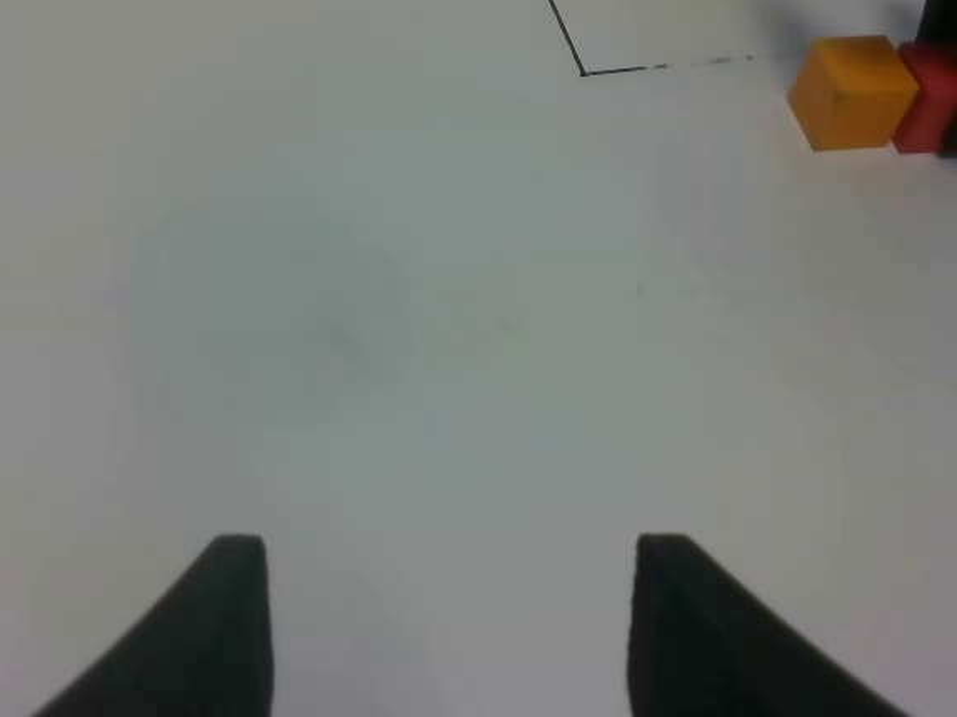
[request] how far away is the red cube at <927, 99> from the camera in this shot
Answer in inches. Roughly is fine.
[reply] 20 inches
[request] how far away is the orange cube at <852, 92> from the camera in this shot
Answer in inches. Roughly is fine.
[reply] 19 inches
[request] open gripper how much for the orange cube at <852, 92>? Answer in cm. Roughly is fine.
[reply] 6 centimeters
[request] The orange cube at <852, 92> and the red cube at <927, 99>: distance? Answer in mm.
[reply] 38 millimeters
